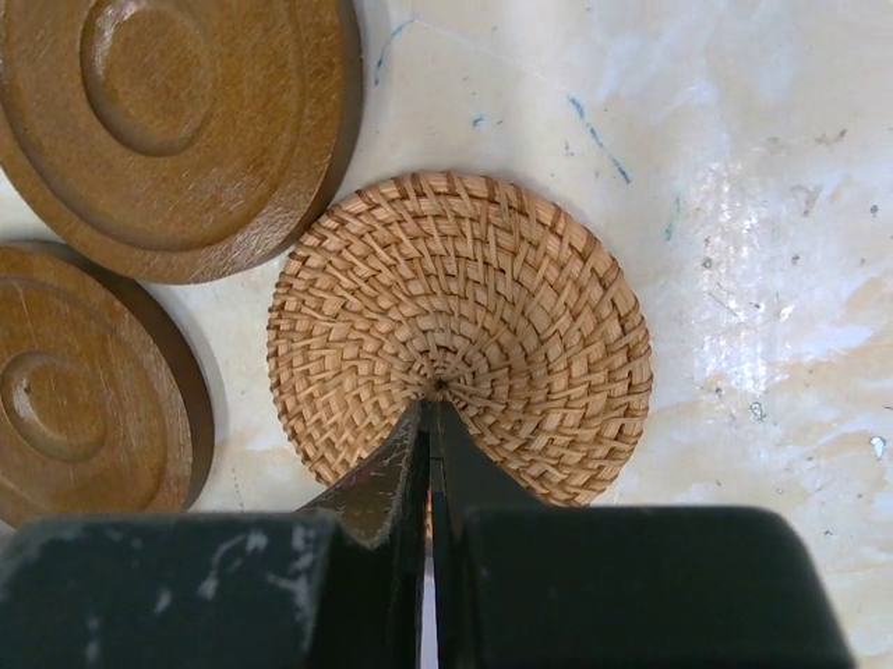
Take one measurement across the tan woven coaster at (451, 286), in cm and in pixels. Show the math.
Actual size ~ 10.2 cm
Edge pixels: (270, 319), (650, 351)
Apparent size = sqrt((650 - 270)**2 + (351 - 319)**2) = 381 px
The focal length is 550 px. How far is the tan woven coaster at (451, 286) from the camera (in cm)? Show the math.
Depth = focal length * actual size / apparent size = 550 * 10.2 / 381 = 14.7 cm
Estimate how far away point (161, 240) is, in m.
0.150
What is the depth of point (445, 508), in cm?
7.9
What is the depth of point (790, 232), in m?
0.125
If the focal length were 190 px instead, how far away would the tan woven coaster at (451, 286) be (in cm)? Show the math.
Depth = focal length * actual size / apparent size = 190 * 10.2 / 381 = 5.1 cm
